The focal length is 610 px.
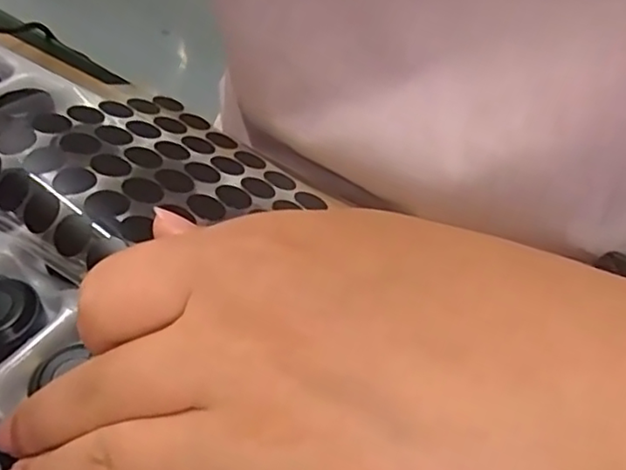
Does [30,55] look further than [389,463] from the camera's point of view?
Yes

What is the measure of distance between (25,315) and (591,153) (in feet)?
0.634

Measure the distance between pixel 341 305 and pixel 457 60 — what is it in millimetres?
134

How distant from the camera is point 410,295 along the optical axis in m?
0.125

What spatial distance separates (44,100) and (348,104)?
14.7 cm

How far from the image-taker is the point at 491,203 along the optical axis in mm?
230

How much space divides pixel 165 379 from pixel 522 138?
0.148m

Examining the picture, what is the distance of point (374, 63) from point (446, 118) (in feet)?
0.117

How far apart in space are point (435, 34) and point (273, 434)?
16.3 centimetres

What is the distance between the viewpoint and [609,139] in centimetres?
19.9

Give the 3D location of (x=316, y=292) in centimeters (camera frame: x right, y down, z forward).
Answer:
(0.1, 1.2, 12.4)

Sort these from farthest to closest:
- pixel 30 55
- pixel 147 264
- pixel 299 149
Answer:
pixel 30 55
pixel 299 149
pixel 147 264

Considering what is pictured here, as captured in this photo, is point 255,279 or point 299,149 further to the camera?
point 299,149

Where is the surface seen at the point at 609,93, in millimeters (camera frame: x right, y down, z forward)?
(89, -43, 192)

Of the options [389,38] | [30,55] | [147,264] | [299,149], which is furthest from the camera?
[30,55]

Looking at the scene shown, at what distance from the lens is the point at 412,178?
24.7 centimetres

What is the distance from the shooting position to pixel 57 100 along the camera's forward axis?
29.2cm

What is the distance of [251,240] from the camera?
0.133m

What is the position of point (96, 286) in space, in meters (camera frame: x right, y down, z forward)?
(-0.050, 0.012, 0.139)

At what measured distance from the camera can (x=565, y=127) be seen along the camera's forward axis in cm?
20.4

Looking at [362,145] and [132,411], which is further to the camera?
[362,145]

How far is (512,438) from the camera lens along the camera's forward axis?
0.390 ft

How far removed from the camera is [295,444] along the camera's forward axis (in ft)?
0.379
